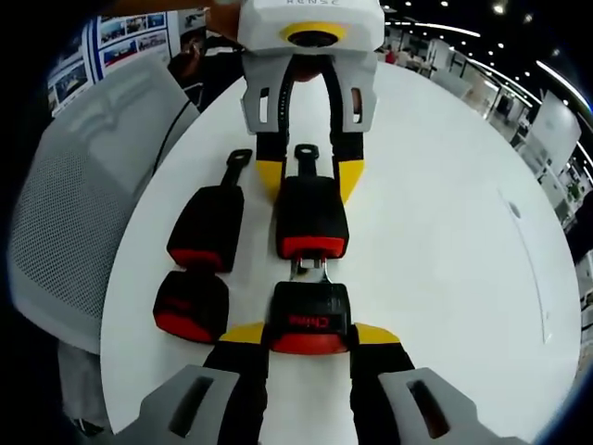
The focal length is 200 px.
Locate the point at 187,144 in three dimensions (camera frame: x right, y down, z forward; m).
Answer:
(-0.186, -0.139, 0.257)

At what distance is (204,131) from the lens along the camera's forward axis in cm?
27.7

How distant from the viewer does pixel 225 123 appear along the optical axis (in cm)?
28.7

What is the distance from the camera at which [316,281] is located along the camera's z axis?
14.6 cm

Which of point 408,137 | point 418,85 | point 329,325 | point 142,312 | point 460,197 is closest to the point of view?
point 329,325

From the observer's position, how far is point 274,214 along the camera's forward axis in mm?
182

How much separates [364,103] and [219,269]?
0.168 m

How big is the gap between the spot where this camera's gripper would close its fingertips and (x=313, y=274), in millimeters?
36

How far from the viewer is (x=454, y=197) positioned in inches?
8.27

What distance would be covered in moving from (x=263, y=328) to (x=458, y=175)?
0.343m

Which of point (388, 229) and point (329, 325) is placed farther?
point (388, 229)

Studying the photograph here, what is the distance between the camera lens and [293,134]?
10.30 inches

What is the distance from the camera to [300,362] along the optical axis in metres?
0.117

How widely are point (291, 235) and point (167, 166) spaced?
0.232m

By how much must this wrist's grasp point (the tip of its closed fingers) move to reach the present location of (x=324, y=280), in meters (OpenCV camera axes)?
(0.013, -0.023, 0.021)

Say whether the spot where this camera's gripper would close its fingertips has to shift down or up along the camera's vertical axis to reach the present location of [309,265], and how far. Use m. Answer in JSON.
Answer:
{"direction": "up", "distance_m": 0.035}

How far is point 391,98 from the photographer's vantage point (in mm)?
403

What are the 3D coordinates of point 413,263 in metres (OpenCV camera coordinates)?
(0.102, 0.031, 0.159)

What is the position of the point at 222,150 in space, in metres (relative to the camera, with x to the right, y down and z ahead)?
(-0.110, -0.110, 0.241)

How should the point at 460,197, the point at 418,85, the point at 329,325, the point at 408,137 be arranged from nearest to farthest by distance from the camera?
the point at 329,325
the point at 460,197
the point at 408,137
the point at 418,85

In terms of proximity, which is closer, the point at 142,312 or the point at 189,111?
the point at 142,312

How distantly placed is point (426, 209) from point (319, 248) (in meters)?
0.145

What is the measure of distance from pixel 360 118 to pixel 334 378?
0.194 metres

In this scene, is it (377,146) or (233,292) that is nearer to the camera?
(233,292)

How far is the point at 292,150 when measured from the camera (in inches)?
9.35

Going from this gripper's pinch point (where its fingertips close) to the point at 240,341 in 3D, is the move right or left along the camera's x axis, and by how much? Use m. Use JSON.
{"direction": "left", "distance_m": 0.033}

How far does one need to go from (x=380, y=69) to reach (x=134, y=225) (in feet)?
3.667
